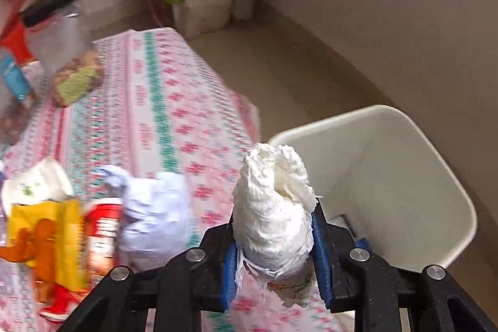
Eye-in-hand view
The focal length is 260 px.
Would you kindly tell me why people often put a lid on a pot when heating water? A lid keeps heat in, so the water boils sooner.
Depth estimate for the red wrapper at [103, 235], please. That's 13.9 cm.
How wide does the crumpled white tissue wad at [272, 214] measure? Something like 2.9 cm.
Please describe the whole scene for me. A black gripper with blue pads holds a crumpled white wad near an open, pale container. To the left, a surface covered with a patterned pink, white and green cloth holds a yellow packet, a red can-like item, crumpled paper and clear jars. A plain floor and wall are visible behind.
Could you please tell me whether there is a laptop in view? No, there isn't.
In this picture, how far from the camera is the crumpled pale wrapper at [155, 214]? It's roughly 15.9 cm from the lens.
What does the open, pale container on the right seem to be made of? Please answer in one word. Plastic
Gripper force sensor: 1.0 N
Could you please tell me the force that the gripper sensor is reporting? 1.0 N
